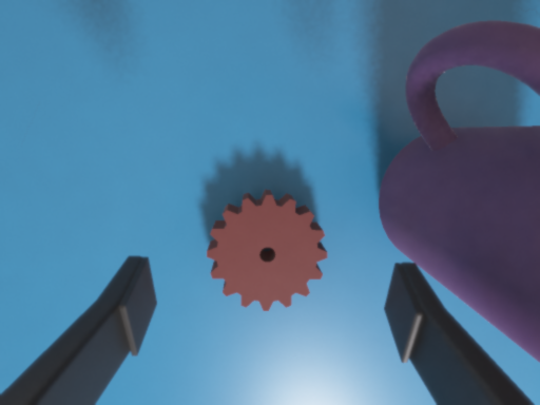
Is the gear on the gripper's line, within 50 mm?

yes

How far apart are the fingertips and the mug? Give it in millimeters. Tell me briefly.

The fingertips are 64 mm from the mug.

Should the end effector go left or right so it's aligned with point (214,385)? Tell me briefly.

My answer: left.

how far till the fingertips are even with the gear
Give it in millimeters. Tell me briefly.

42 mm in the pointing direction.

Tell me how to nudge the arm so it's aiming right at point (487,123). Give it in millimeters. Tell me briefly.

Roughly 97 mm to the right and 21 mm up.

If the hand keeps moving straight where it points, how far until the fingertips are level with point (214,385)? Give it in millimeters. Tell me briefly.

About 31 mm along the axis.

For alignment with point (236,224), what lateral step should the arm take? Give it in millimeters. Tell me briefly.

Around 15 mm to the left.

